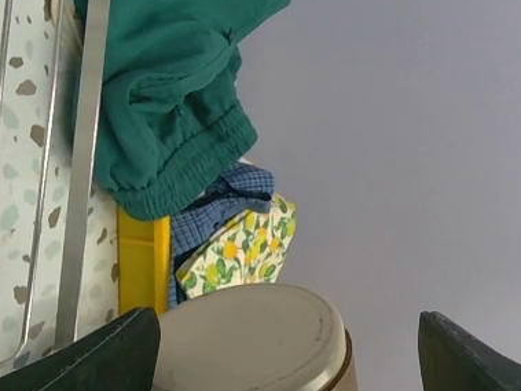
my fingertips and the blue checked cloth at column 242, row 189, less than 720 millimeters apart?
yes
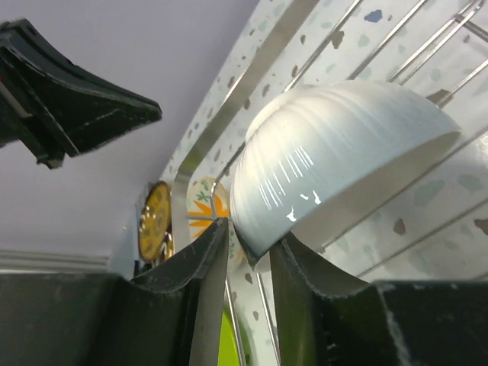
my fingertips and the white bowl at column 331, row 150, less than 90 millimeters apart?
yes
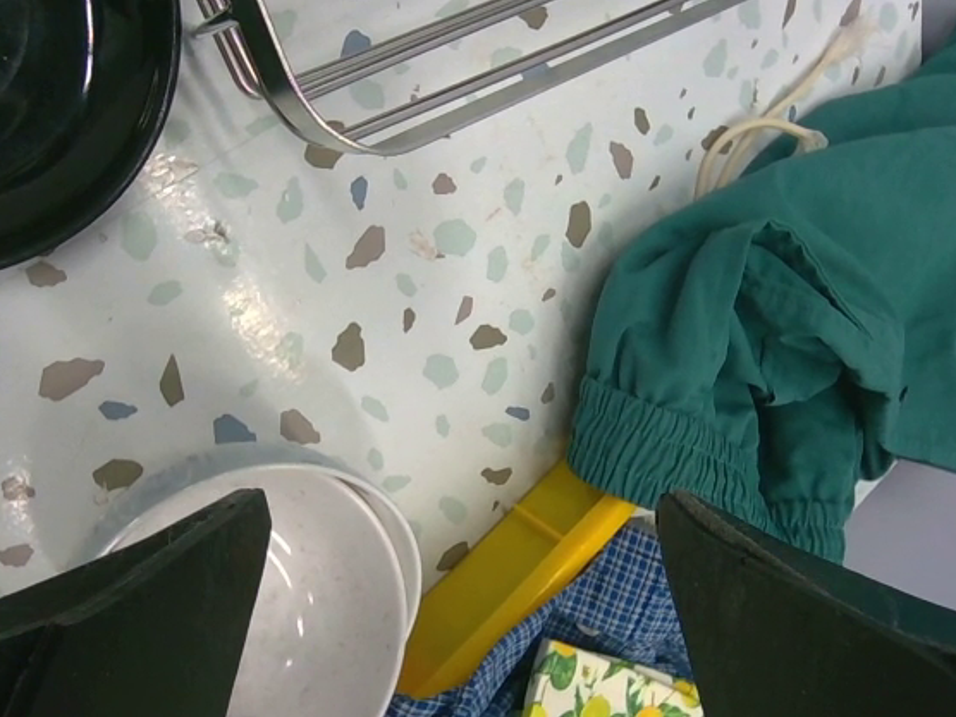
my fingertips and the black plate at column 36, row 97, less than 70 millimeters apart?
no
